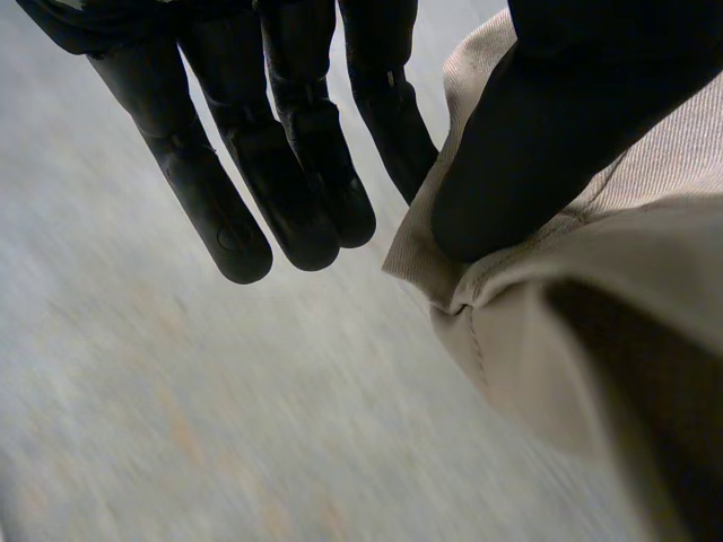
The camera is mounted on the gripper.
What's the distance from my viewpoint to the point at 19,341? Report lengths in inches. 23.5 inches
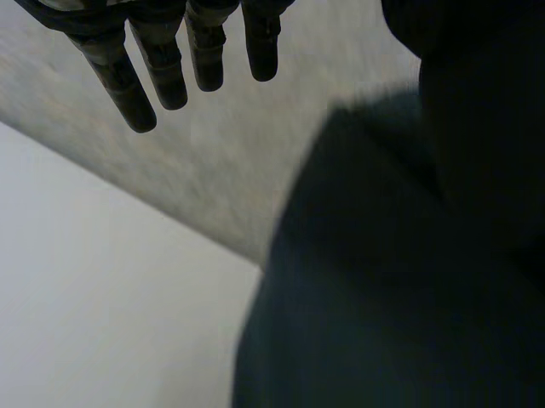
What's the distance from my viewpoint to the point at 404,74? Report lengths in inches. 18.5 inches
